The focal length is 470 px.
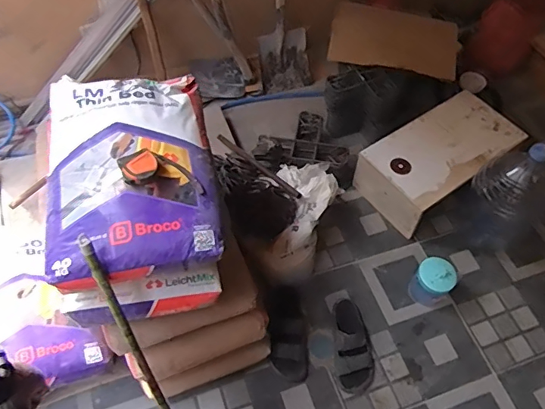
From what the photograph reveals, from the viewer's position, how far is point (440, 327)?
1.68 meters

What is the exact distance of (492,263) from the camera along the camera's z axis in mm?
1819

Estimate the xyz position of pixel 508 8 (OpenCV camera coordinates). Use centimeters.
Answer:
(115.8, -96.1, 232.0)

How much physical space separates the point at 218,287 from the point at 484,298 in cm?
114.9

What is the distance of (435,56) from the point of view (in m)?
2.03

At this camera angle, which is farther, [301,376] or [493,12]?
[493,12]

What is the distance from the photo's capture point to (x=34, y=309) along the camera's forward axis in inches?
49.29

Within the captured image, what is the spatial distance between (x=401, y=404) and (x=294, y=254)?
585mm

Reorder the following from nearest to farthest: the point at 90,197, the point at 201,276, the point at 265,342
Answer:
the point at 90,197, the point at 201,276, the point at 265,342

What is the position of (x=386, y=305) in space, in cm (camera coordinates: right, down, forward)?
(41.7, 37.0, 172.8)

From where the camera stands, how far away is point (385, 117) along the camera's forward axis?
198.0 cm

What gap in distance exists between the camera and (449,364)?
1.59 meters

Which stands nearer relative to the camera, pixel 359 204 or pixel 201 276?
pixel 201 276

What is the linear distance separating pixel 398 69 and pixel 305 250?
970mm

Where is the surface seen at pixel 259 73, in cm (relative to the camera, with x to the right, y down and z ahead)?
(-6.7, -65.6, 236.9)

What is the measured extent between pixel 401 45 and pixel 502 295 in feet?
3.64

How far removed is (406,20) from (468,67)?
0.58 metres

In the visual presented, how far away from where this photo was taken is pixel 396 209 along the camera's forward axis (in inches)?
73.14

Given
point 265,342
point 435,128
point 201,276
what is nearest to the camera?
point 201,276

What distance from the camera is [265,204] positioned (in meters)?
1.62

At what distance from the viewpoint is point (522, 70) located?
2337mm

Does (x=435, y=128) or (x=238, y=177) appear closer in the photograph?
(x=238, y=177)

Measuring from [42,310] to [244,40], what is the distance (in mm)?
1532
